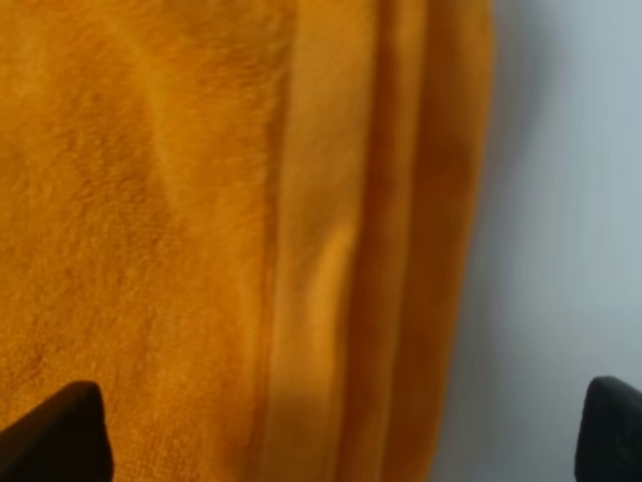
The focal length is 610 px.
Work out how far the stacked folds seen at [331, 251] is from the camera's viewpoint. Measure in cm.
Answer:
Roughly 12.7 cm.
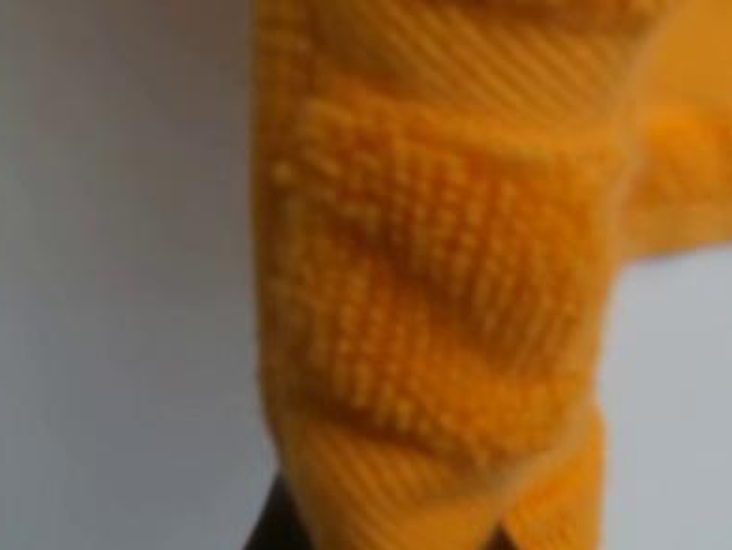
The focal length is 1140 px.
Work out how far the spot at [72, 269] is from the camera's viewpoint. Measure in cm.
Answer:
Roughly 20.5 cm.
